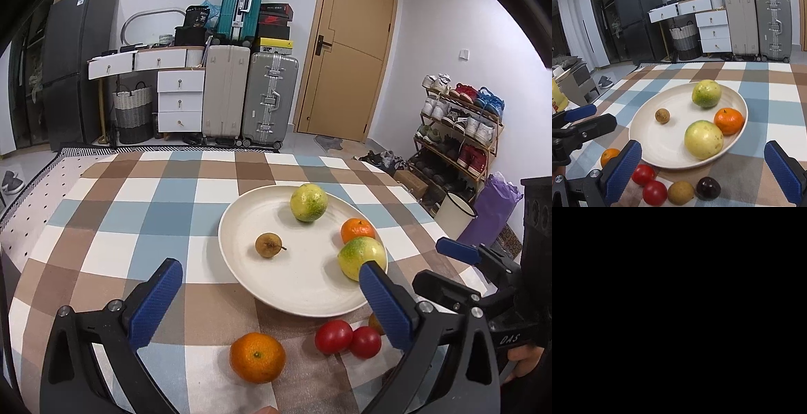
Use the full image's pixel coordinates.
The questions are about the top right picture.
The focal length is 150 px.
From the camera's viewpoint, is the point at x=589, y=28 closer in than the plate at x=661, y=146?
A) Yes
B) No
B) No

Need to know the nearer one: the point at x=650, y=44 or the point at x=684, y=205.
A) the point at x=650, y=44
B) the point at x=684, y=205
B) the point at x=684, y=205

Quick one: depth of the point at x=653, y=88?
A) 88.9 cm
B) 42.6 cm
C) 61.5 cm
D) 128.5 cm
B) 42.6 cm

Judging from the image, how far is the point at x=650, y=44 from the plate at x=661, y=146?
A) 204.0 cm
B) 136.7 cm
A) 204.0 cm

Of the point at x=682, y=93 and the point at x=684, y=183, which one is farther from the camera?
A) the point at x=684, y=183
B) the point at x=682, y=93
B) the point at x=682, y=93

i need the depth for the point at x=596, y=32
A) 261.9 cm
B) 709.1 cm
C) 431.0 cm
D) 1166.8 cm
A) 261.9 cm

